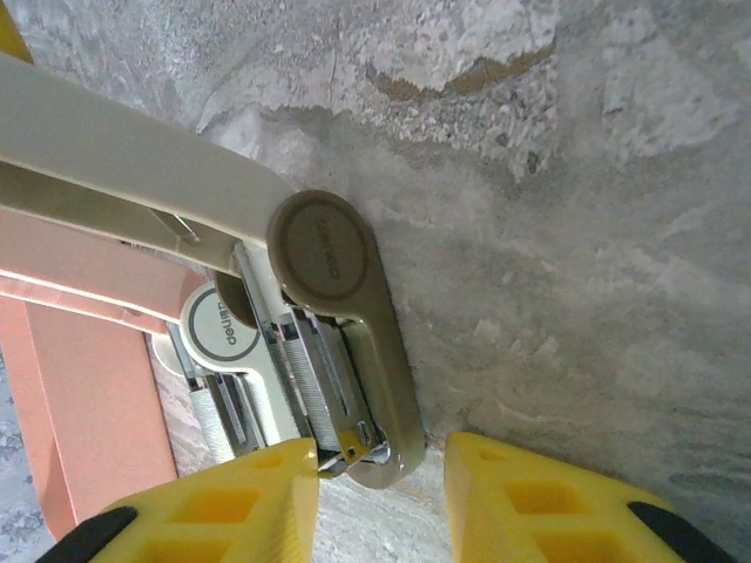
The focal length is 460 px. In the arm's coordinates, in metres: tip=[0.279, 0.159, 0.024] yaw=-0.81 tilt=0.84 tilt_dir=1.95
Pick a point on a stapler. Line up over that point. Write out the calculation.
Stapler: at (376, 352)
Going straight down, the gripper lands at: (390, 450)
Error right in the picture ≈ -0.004 m
Error up in the picture ≈ 0.020 m
Picture right, in the arm's axes = (cos(yaw), sin(yaw)) = (cos(-0.81), sin(-0.81)) = (0.689, -0.724)
Picture up, in the arm's axes = (-sin(yaw), cos(yaw)) = (0.724, 0.689)
Move = error right * picture right + error up * picture up = -0.004 * (0.689, -0.724) + 0.020 * (0.724, 0.689) = (0.012, 0.017) m
Target = tip + move = (0.279, 0.159) + (0.012, 0.017) = (0.291, 0.176) m
Length of the move = sqrt(0.012^2 + 0.017^2) = 0.021 m
Lined up to begin with (within 0.02 m)? 0.021 >= 0.02, so no
